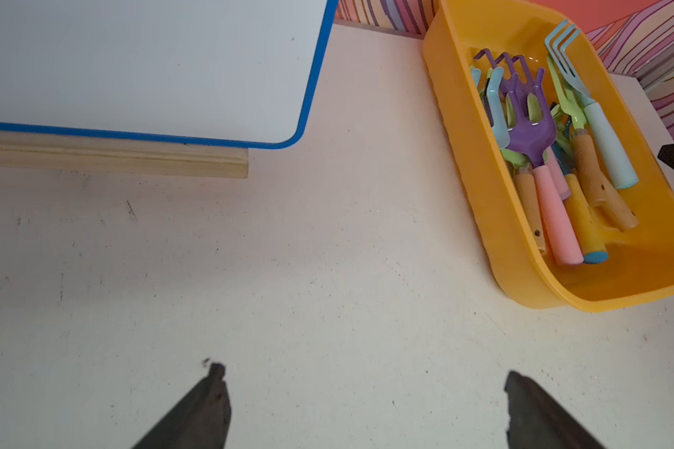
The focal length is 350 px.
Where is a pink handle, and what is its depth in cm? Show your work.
Pixel: (557, 223)
Edge pixels: (536, 167), (571, 264)
Span in the image = √((571 − 536)² + (264 − 167)²) = 103 px
True span ≈ 10.4 cm
Depth = focal length × true span ÷ span in the image = 350 × 10.4 ÷ 103 = 35.3 cm
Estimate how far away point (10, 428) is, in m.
0.18
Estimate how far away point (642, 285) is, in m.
0.33
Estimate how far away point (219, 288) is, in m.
0.24
